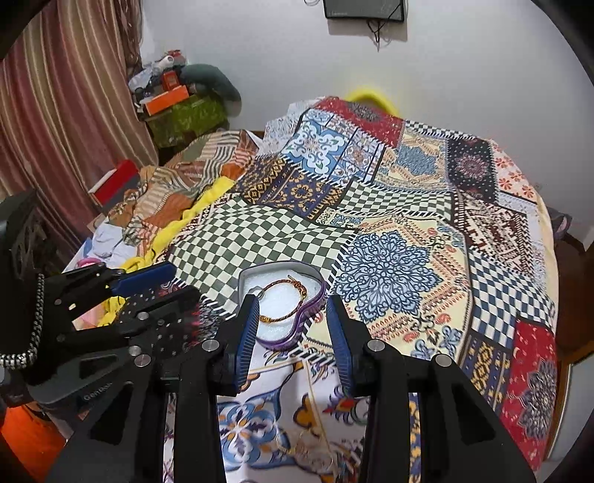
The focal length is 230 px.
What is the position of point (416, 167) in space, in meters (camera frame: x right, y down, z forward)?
(0.311, -0.192, 0.475)

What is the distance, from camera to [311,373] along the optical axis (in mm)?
195

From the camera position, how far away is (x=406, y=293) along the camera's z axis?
23.3 cm

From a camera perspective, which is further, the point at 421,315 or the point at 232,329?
the point at 421,315

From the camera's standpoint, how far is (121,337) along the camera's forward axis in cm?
9.6

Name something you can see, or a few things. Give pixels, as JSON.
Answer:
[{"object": "bracelet", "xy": [286, 301]}]

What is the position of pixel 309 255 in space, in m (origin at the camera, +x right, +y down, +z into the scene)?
(0.026, 0.013, 0.302)

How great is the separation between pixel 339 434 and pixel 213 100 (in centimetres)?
175.5

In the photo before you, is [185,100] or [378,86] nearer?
[378,86]

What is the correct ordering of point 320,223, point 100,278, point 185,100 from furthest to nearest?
point 185,100
point 320,223
point 100,278

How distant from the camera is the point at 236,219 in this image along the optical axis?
36.1cm

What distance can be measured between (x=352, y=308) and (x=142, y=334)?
8.31 inches

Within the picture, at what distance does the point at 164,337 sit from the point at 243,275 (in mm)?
138

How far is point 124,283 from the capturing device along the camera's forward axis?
136 millimetres

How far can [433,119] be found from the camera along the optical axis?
0.95 metres

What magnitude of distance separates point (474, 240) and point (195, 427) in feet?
1.30

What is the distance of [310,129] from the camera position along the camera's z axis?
0.47 m

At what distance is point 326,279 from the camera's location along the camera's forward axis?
278 millimetres
